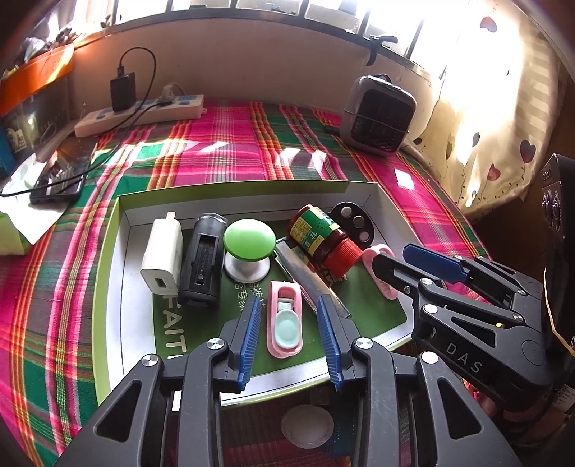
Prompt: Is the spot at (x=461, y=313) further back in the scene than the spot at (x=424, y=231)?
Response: Nope.

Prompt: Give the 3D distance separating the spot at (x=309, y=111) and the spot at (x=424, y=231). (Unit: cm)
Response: 35.5

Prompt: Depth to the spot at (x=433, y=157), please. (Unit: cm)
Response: 47.9

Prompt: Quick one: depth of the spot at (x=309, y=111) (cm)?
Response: 42.7

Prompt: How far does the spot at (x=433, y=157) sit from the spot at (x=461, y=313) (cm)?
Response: 57.3

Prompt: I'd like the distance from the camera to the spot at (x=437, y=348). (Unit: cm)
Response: 7.7

